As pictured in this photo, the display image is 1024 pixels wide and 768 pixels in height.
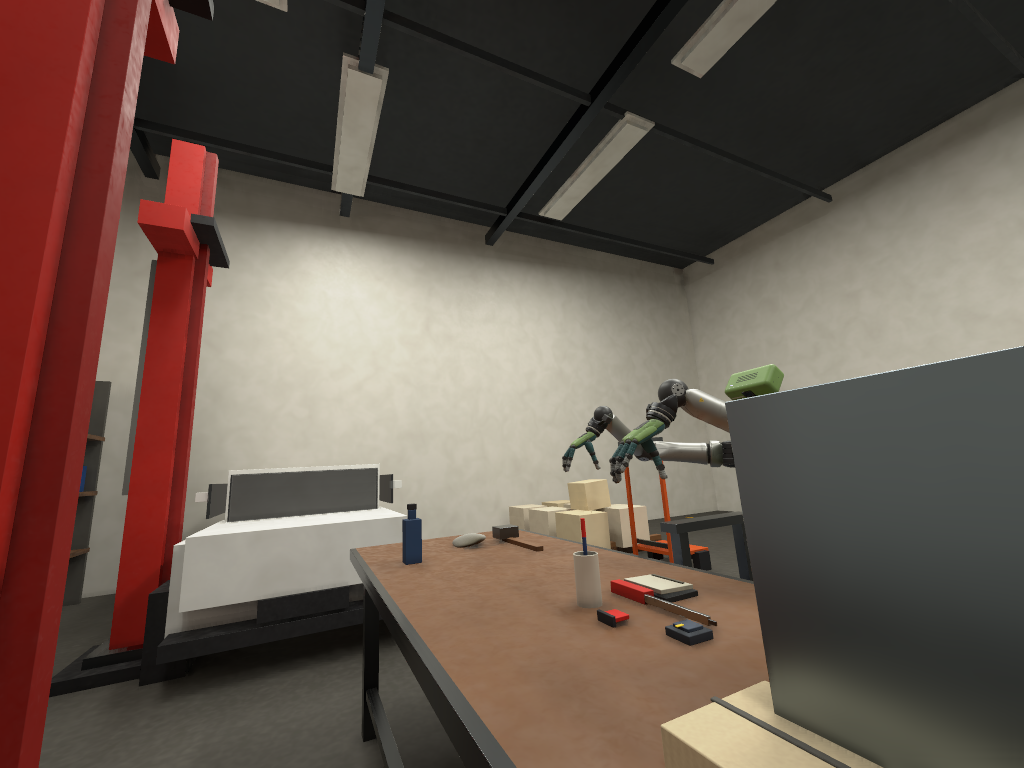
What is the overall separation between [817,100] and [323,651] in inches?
350.35

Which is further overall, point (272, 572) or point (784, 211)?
point (784, 211)

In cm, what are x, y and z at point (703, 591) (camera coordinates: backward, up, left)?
(-118.7, -59.1, -54.5)

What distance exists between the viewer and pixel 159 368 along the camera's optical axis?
11.020 feet

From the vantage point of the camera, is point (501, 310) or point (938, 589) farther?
point (501, 310)

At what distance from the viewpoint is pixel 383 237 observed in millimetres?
7635

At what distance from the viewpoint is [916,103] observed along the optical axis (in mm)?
6180

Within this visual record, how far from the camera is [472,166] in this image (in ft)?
22.787

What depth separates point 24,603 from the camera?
3.352 ft

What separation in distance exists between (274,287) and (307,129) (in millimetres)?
2381

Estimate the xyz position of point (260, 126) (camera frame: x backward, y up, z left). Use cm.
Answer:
(-593.3, 366.4, 357.9)

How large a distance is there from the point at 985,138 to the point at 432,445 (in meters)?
9.656

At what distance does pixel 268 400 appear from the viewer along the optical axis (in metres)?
6.298

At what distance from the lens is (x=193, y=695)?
251.9 cm

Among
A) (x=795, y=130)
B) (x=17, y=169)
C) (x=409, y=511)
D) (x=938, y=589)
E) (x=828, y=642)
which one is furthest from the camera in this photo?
(x=795, y=130)

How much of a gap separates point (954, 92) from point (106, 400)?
484.98 inches

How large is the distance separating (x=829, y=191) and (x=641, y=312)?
4130mm

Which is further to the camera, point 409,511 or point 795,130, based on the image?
point 795,130

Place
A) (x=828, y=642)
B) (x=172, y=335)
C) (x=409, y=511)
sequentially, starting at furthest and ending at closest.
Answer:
1. (x=172, y=335)
2. (x=409, y=511)
3. (x=828, y=642)

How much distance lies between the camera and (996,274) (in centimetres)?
600.1

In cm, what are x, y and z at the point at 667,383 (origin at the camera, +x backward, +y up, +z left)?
(-101.9, 0.1, -38.0)

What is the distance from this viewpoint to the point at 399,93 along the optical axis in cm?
554.3

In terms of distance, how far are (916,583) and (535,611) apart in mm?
903
